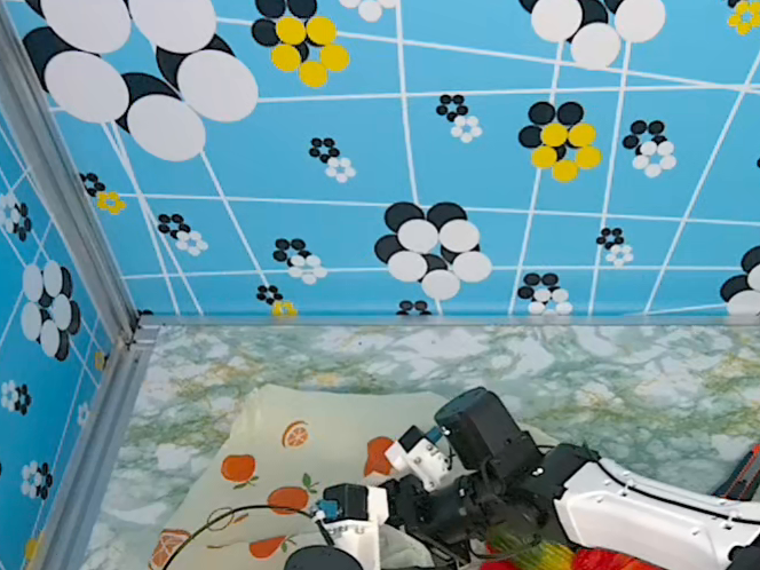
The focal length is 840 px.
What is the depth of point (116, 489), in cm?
105.4
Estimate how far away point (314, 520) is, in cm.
66.8
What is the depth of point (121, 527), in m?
1.018
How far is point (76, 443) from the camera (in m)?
1.158
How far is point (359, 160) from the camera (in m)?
1.076
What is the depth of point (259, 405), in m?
1.029
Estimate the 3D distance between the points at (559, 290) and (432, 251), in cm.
19.5
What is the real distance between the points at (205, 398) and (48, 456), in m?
0.208
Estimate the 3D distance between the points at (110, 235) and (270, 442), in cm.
40.0
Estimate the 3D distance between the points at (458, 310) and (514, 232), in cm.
16.0
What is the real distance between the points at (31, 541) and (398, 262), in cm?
59.6
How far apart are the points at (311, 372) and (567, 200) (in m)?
0.420
